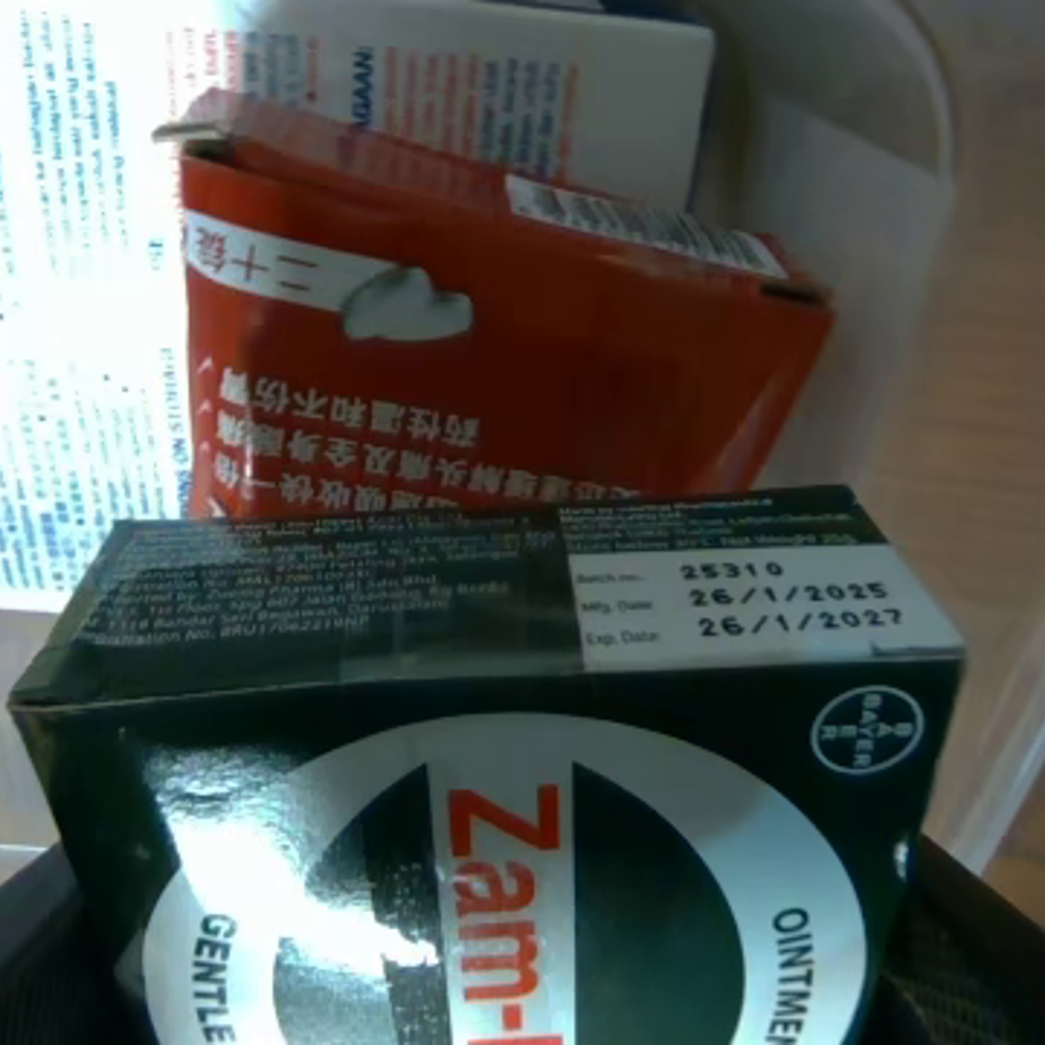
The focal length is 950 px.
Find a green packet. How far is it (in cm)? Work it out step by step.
Location: (486, 764)
Opposite edges: (40, 781), (937, 762)
Apparent size = √((937 - 40)² + (781 - 762)²) = 897 px
True size ≈ 6.4 cm
Depth = focal length × true size / apparent size = 950 × 6.4 / 897 = 6.8 cm
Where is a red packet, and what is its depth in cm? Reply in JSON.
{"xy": [492, 338], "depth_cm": 10.8}
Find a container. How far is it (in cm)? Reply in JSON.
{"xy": [1040, 169], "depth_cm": 15.2}
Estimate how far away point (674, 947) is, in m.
0.074
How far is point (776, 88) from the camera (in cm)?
14.5
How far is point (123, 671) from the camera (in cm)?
6.6
